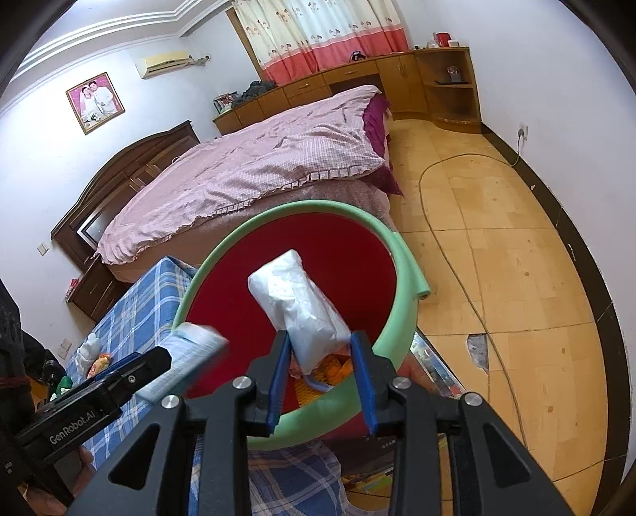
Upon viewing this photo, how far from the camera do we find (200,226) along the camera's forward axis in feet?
2.58

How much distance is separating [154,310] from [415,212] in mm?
1114

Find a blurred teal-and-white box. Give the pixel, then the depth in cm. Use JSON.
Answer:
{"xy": [190, 349], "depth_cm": 16.6}

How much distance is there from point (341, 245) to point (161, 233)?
96.1 centimetres

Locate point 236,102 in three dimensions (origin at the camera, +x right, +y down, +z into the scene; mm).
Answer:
(-1101, -2311, 2510)

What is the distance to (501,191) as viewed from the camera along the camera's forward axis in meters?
0.99

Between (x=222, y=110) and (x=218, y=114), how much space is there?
111 millimetres

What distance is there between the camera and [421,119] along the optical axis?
2.04 metres

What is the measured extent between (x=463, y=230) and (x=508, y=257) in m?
0.24

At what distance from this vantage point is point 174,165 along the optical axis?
1.89 metres

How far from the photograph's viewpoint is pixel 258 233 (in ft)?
0.94

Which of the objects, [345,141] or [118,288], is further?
[118,288]

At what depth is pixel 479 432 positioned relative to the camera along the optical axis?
1.89 inches

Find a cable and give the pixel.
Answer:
(446, 258)

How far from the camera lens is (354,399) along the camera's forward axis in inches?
4.54

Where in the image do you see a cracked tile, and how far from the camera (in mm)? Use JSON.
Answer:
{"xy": [477, 351], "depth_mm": 589}

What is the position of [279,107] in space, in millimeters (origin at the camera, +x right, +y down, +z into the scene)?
(-489, -2069, 2455)

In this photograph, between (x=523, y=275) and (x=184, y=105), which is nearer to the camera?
(x=523, y=275)

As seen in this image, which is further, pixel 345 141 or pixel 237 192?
pixel 237 192

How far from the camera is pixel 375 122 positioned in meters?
1.03

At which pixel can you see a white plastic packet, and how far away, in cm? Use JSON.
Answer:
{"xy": [298, 305], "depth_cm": 12.5}
